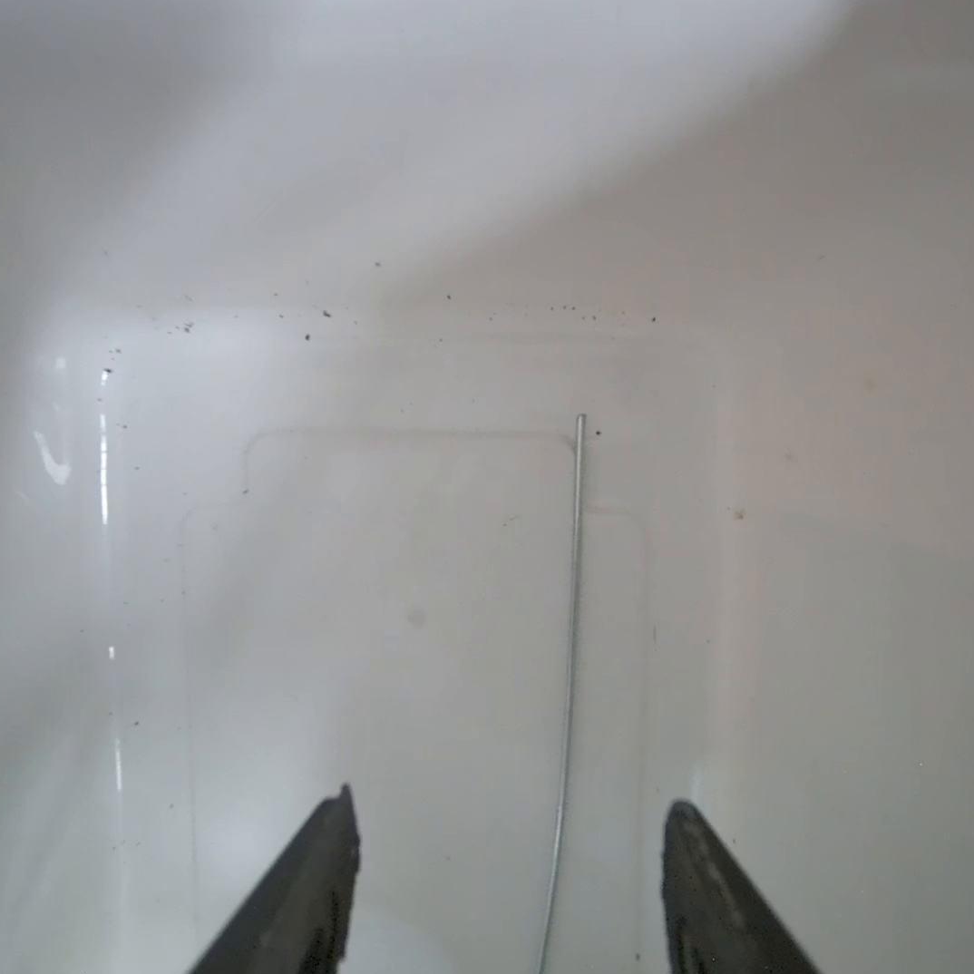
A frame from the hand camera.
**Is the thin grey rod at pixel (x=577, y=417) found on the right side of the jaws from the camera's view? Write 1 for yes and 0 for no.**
1

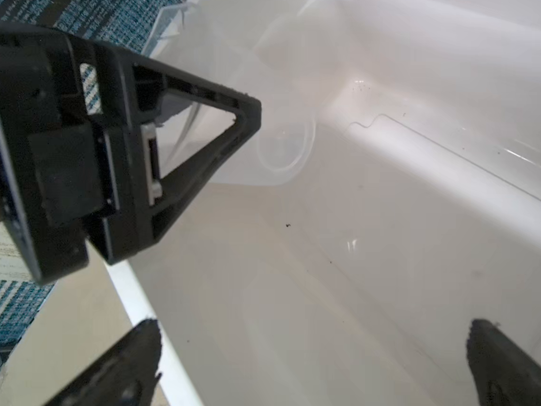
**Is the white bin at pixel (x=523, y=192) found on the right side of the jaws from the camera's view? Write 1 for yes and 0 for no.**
1

